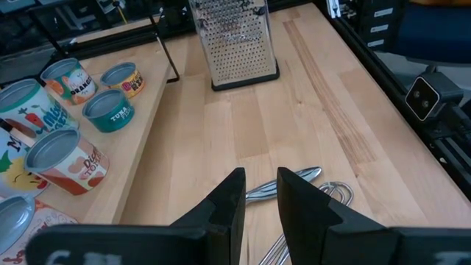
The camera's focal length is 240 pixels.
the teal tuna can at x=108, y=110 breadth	6.1 centimeters
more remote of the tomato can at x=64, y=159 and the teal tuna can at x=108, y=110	The teal tuna can
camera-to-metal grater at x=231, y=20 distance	35.9 centimeters
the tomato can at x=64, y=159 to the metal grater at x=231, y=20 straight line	28.6 centimeters
